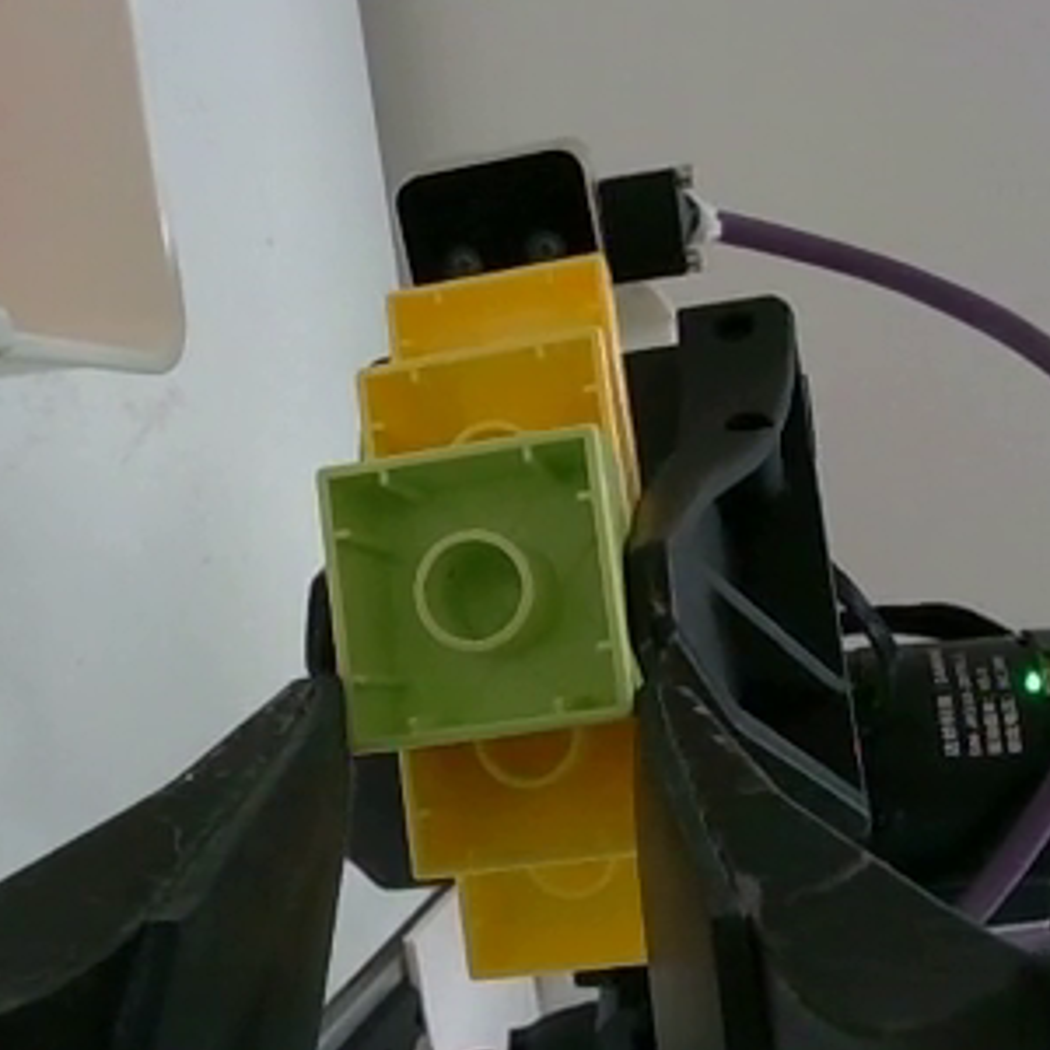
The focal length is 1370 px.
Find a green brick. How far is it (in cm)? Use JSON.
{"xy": [474, 558], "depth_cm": 15.5}
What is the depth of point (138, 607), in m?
0.428
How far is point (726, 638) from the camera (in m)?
0.203
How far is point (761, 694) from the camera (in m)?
0.219
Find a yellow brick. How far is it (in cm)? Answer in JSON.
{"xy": [523, 803], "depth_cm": 17.1}
